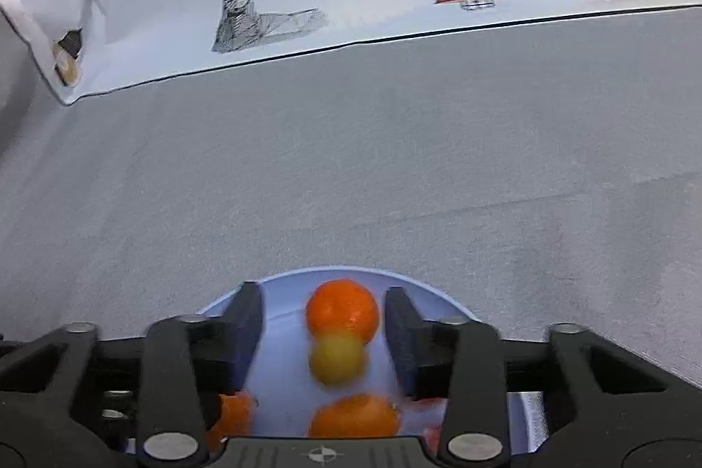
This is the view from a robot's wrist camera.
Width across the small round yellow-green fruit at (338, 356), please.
29mm
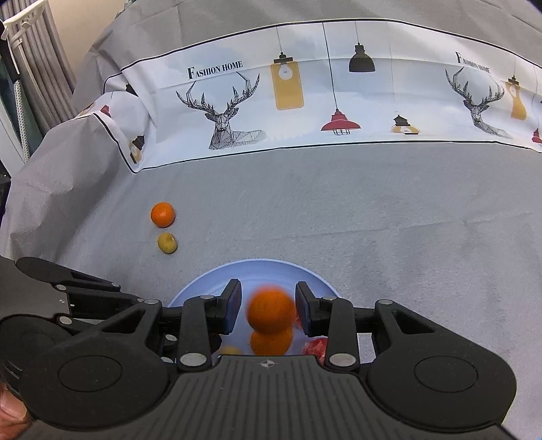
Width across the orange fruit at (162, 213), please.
39mm
